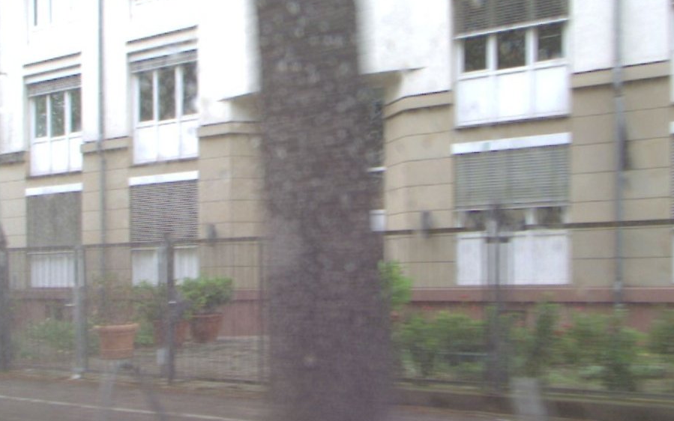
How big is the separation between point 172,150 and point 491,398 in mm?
12035

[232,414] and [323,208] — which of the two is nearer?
[323,208]

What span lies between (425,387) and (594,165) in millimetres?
6620

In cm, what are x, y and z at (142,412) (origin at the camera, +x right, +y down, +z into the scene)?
(-222, 220, 806)

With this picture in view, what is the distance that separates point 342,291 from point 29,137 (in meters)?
18.4

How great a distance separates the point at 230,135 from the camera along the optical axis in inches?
665

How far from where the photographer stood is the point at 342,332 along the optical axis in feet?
12.8

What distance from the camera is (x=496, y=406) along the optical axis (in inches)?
307

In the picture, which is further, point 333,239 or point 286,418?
point 286,418

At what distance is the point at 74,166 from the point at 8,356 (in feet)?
28.7

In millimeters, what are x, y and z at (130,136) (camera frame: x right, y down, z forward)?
(-5154, -1765, 18323)

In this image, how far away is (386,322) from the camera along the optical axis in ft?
13.3

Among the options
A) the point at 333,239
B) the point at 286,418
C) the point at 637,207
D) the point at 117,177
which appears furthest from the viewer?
the point at 117,177

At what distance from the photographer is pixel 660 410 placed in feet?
23.3

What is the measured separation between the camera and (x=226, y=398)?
29.0 ft

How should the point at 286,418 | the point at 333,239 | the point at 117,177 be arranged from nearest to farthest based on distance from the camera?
1. the point at 333,239
2. the point at 286,418
3. the point at 117,177

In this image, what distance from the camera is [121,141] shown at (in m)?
18.3

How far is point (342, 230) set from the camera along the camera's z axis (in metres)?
3.97

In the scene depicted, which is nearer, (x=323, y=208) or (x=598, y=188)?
(x=323, y=208)

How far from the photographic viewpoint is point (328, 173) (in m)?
3.99

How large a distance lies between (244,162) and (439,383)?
383 inches

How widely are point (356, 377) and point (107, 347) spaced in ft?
33.0

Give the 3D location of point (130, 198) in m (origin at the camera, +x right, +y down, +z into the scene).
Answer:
(-5.16, -0.29, 18.18)
